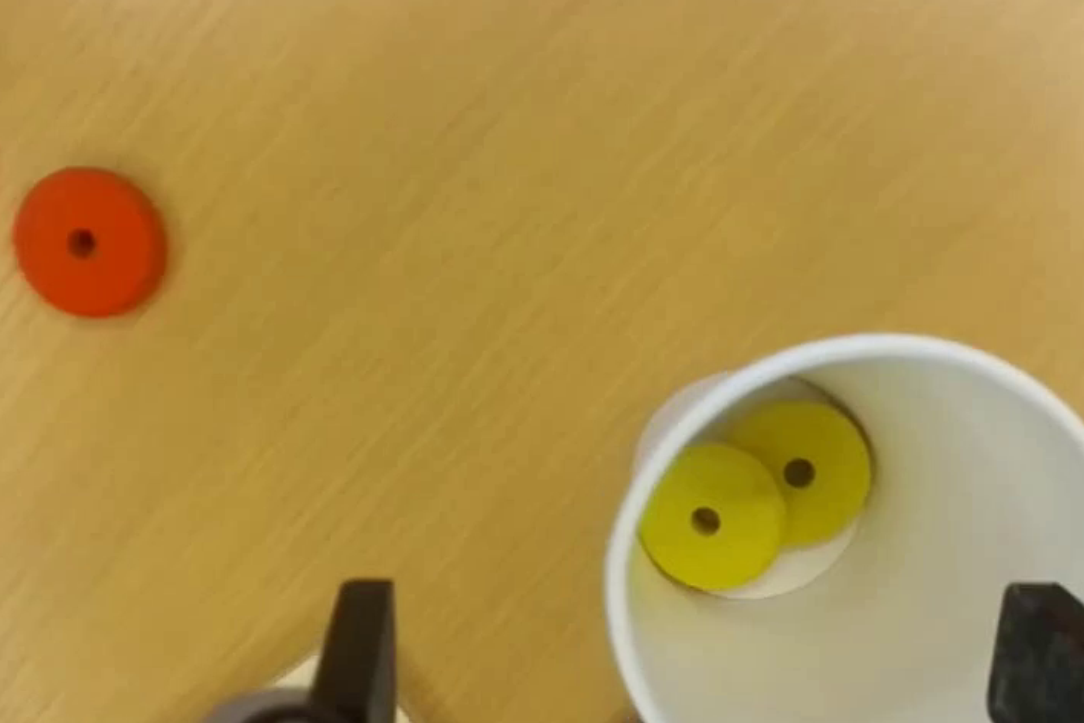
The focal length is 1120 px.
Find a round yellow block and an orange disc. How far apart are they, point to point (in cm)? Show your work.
Round yellow block: pixel (709, 526), depth ≈ 27.9 cm
Orange disc: pixel (91, 242), depth ≈ 28.6 cm
Gap across the image ≈ 17.2 cm
Depth gap = 28.6 − 27.9 = 0.7 cm
Distance = √(gap across the image² + depth gap²) = √(17.2² + 0.7²) = 17.2 cm
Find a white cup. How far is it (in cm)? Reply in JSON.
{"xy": [806, 687], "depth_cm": 24.6}
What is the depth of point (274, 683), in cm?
30.7
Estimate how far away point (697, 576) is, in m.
0.28
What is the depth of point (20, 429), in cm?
29.8
